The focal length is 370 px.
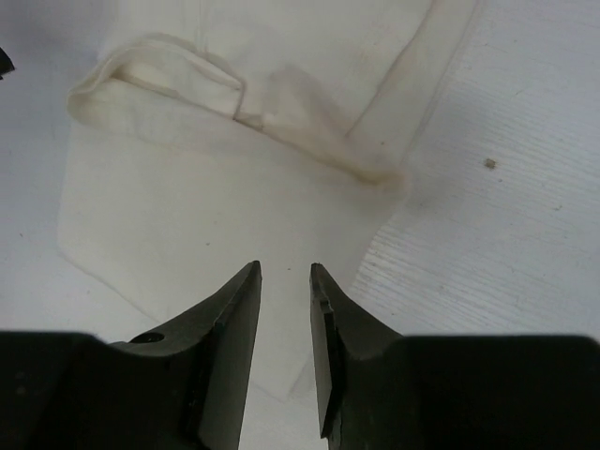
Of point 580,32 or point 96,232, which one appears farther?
point 96,232

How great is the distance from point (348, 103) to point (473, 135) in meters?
0.075

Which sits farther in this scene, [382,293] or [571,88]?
[382,293]

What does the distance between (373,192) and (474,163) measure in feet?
0.199

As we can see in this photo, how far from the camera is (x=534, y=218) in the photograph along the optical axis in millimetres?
207

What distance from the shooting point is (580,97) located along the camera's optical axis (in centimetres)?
18.6

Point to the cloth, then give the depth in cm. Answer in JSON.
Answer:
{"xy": [206, 187], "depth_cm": 27.6}

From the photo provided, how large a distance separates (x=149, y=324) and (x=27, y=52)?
254 mm

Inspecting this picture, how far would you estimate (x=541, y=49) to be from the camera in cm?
18.7

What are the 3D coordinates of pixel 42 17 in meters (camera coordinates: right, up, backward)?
(-0.205, 0.170, -0.290)

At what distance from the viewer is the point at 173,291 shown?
313mm

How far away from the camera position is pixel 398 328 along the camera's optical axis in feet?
0.827

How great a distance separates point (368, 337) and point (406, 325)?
187 mm

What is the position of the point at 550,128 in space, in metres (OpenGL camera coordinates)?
(0.134, 0.054, -0.194)

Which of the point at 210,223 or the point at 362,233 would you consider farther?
the point at 210,223

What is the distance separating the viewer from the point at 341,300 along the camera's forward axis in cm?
10.4

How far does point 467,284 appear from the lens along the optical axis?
9.02 inches

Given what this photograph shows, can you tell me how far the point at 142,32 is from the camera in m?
0.262
